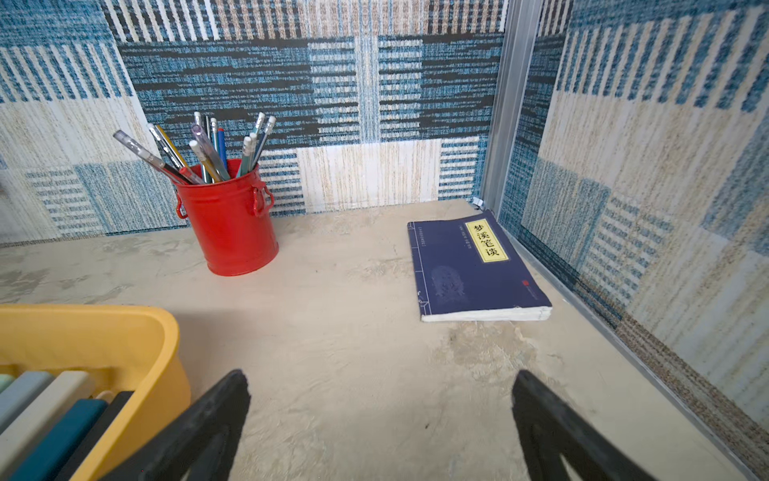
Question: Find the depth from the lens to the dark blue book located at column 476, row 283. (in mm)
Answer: 306mm.

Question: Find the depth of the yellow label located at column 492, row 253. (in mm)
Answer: 347mm.

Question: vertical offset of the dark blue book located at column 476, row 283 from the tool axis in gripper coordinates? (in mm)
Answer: Down 91mm.

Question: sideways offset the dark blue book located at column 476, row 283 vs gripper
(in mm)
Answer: Right 107mm.

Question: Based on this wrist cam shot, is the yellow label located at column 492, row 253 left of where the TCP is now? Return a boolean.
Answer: False

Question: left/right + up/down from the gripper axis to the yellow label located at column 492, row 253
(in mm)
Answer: Right 142mm / down 83mm.

